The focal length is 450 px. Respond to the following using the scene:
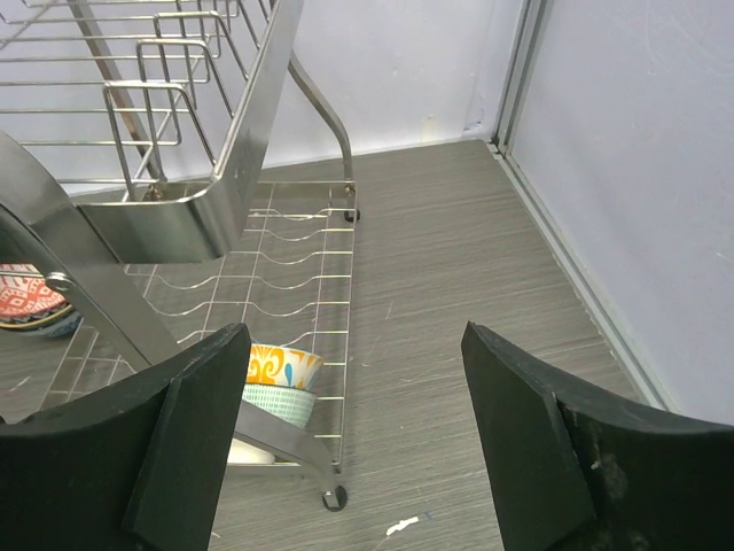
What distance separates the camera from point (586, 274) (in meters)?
0.632

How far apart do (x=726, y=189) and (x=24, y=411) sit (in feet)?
2.450

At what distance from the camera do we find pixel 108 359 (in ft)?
1.712

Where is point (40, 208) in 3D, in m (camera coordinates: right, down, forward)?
(-0.095, -0.022, 0.133)

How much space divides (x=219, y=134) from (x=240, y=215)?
605 mm

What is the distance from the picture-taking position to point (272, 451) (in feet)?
0.926

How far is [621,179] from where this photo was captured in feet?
1.801

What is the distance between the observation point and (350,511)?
41.7 cm

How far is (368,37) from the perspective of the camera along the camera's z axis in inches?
25.09

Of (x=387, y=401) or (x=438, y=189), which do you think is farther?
(x=438, y=189)

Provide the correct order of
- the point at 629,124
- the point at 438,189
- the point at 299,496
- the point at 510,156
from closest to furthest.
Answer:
1. the point at 299,496
2. the point at 629,124
3. the point at 438,189
4. the point at 510,156

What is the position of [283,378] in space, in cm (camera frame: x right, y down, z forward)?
(-6.3, 7.9, 36.7)

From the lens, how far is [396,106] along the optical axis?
731mm

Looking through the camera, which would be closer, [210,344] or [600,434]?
[600,434]

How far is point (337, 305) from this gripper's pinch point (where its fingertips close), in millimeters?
415

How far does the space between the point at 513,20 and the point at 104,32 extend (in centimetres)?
56.0

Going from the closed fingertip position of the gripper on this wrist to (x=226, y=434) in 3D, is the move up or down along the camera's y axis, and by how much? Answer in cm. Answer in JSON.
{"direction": "down", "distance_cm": 2.6}

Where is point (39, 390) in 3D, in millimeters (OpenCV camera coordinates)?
(-360, 123, 499)

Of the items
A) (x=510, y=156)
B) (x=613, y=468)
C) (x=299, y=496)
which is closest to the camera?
(x=613, y=468)

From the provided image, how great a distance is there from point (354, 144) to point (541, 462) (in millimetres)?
735

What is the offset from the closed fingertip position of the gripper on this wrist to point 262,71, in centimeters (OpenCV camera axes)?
(-4.1, -11.0, 4.8)

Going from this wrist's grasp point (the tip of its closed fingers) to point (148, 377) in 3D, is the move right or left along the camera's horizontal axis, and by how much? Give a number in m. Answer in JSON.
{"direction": "left", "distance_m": 0.044}

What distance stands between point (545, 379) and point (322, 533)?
0.383 meters

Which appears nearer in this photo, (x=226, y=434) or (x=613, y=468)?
(x=613, y=468)

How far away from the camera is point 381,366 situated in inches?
20.09

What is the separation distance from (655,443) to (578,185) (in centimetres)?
66.2

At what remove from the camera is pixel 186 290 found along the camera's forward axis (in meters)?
0.583
